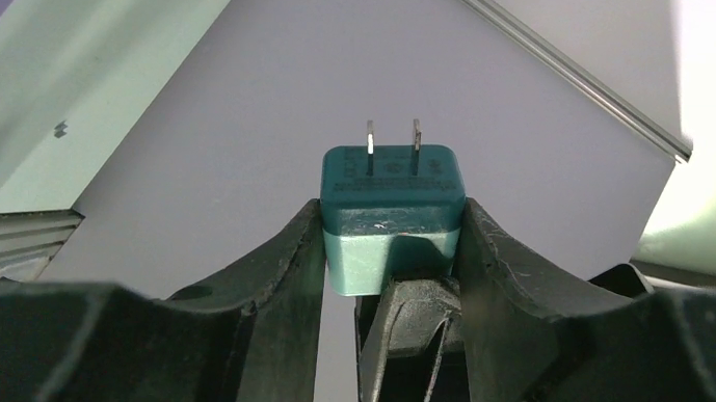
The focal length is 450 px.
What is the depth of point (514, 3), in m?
0.824
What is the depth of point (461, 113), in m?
0.869
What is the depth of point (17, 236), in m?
0.575
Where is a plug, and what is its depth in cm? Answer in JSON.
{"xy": [393, 188], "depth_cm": 12.4}
